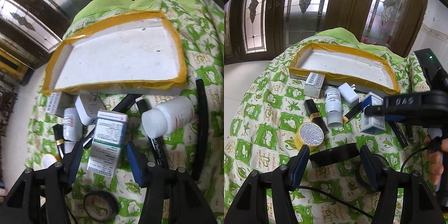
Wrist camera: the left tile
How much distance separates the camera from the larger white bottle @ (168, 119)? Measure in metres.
~0.095 metres
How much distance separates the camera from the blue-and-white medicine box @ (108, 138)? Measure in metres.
~0.111 metres
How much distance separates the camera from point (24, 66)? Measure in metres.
~1.756 metres
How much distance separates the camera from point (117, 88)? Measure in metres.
~0.140 metres
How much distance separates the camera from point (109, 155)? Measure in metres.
~0.108 metres
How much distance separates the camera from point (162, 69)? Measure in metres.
~0.143 metres
